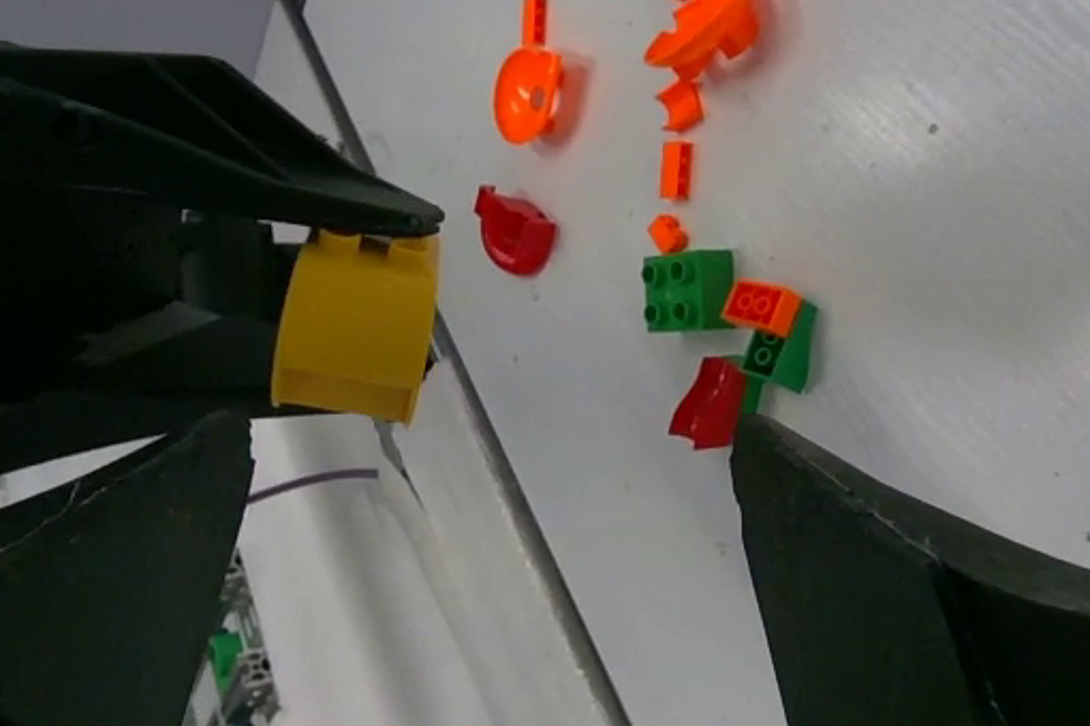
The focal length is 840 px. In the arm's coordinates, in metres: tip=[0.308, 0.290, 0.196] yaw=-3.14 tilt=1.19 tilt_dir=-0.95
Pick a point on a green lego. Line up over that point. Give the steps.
Green lego: at (689, 285)
Spot straight below the gripper: (998, 378)
Error right in the picture ≈ -0.108 m
Error up in the picture ≈ 0.029 m
Picture right, in the arm's axes = (cos(yaw), sin(yaw)) = (cos(-3.14), sin(-3.14)) = (-1.000, -0.002)
Picture up, in the arm's axes = (-sin(yaw), cos(yaw)) = (0.002, -1.000)
Move = error right * picture right + error up * picture up = -0.108 * (-1.000, -0.002) + 0.029 * (0.002, -1.000) = (0.108, -0.029) m
Target = tip + move = (0.308, 0.290) + (0.108, -0.029) = (0.416, 0.261) m
Length of the move = sqrt(0.108^2 + (-0.029)^2) = 0.112 m
Lined up before moving (within 0.02 m)? 0.112 >= 0.02, so no
